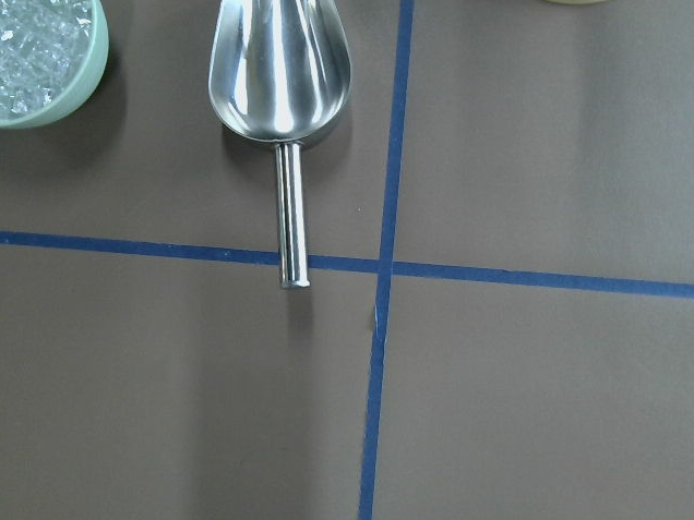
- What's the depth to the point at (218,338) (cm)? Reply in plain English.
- As far as I can tell, the point at (218,338) is 37.5 centimetres from the camera.
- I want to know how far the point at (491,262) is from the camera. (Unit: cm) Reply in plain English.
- In this image, the depth of the point at (491,262) is roughly 36.9 centimetres.
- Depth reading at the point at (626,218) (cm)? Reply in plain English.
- Relative to the camera, the point at (626,218) sits at a depth of 36.6 centimetres.
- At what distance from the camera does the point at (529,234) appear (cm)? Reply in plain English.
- Relative to the camera, the point at (529,234) sits at a depth of 36.8 centimetres.
